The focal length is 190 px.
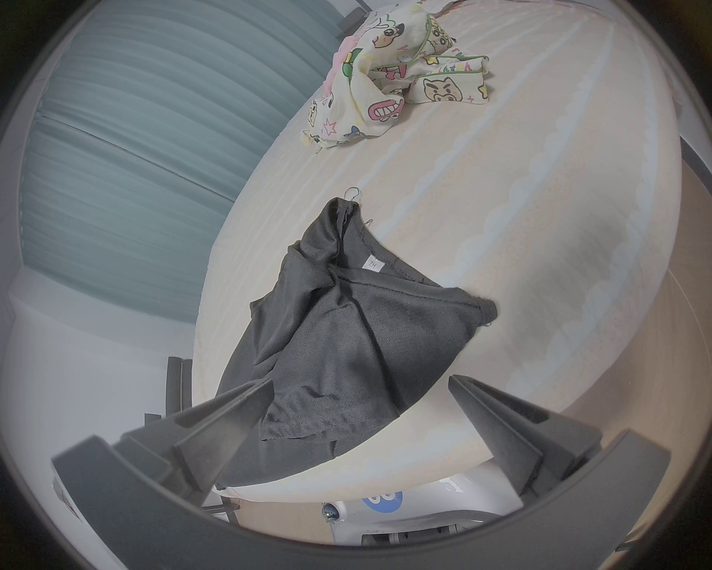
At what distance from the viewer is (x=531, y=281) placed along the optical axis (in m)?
0.082

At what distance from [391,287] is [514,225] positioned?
0.089 m

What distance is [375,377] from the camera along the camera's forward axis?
113mm

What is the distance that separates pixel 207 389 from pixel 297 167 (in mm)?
645

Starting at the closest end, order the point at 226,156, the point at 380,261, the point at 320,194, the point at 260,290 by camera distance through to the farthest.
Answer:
1. the point at 380,261
2. the point at 320,194
3. the point at 260,290
4. the point at 226,156

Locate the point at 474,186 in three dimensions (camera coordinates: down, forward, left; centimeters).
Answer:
(-7.2, 11.8, -8.7)

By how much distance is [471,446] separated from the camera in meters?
0.081

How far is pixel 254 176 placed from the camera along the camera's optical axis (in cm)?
87.8

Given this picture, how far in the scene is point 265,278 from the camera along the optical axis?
30.5cm

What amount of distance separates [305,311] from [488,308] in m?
0.133

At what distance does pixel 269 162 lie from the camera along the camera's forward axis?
698 mm

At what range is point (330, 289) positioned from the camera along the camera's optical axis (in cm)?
15.3

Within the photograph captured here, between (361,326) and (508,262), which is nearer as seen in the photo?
(508,262)

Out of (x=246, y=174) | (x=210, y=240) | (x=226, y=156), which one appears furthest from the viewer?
(x=210, y=240)

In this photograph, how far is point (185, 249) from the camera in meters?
1.366

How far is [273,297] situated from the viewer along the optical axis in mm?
231

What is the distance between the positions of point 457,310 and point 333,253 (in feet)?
0.370

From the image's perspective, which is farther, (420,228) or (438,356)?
(420,228)

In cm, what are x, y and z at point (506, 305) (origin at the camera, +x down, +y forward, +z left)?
(1.1, 8.8, -8.2)

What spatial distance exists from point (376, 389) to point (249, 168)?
5.548ft

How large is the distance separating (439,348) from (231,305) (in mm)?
455

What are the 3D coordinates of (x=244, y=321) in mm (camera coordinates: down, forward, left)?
(66, 320, 203)

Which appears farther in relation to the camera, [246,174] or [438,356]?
[246,174]
